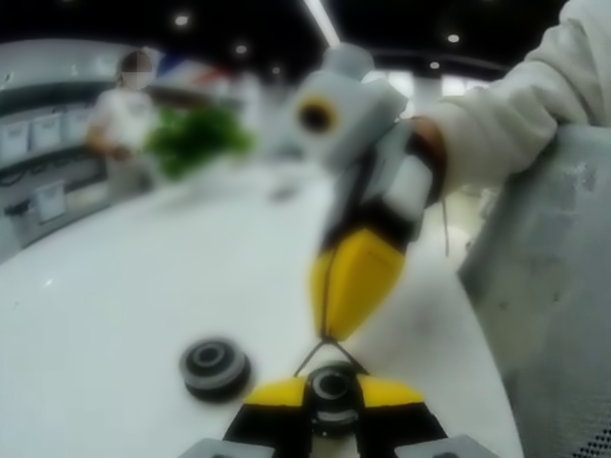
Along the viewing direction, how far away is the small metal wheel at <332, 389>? 11.5 centimeters
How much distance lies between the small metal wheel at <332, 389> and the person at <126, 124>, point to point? 160.6 centimeters
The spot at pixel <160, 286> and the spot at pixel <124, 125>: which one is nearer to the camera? the spot at pixel <160, 286>
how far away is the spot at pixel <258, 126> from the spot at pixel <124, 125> 372.4 centimeters
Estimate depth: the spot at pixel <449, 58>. 330.3 centimeters
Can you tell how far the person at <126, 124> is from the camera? 114.7 centimeters
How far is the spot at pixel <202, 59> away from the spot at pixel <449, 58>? 397.7 centimeters
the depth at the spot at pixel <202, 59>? 327.6 centimeters
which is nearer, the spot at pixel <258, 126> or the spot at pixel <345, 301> the spot at pixel <345, 301>
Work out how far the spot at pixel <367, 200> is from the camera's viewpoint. 13.1 centimeters
